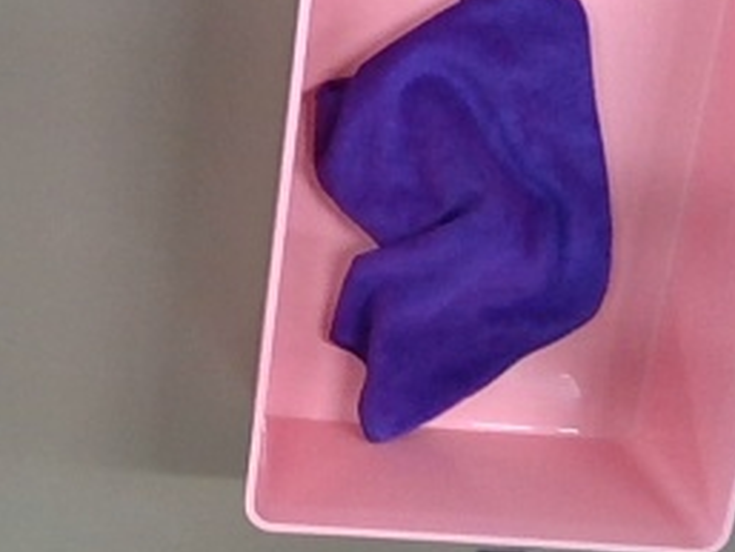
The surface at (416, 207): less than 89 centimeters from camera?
Yes.
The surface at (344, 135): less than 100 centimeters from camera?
Yes.
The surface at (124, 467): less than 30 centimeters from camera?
No.
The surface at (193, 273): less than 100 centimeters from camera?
Yes.
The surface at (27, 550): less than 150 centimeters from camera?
Yes.
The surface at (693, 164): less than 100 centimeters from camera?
Yes.
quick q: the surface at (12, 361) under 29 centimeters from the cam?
No.
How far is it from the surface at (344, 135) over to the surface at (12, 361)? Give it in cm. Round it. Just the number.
22
